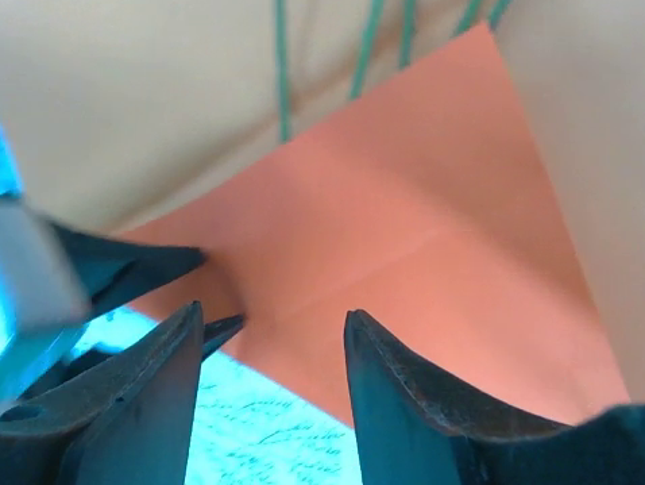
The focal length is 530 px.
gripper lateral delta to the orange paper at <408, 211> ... Right 61 millimeters
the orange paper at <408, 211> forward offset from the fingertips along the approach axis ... 89 millimeters
